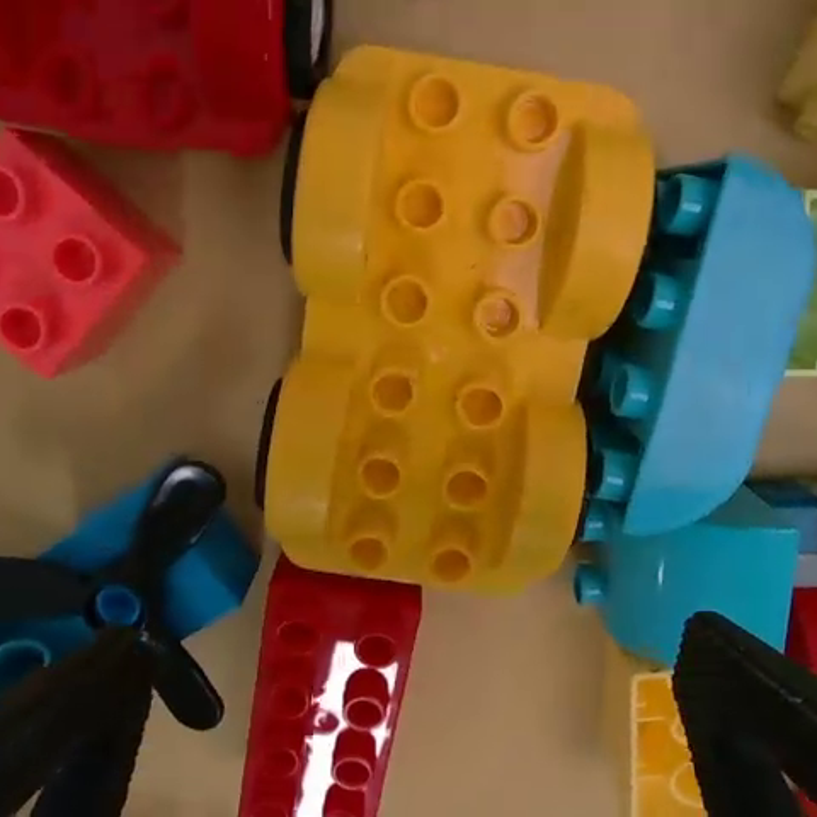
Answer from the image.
Question: Would shifting the gripper to the left, as the camera sees it, shrink its sideways misalignment with the black rotor at x=160, y=545?
Answer: Yes

Question: After rotating the image 180 degrees, is the long red block at x=329, y=698 on the left or right of the black rotor at x=160, y=545?
Answer: Left

Question: Which way should a wrist camera swing, right or left, to re-center its view from the curved blue block at x=727, y=349 to the long red block at x=329, y=698?
Answer: Left

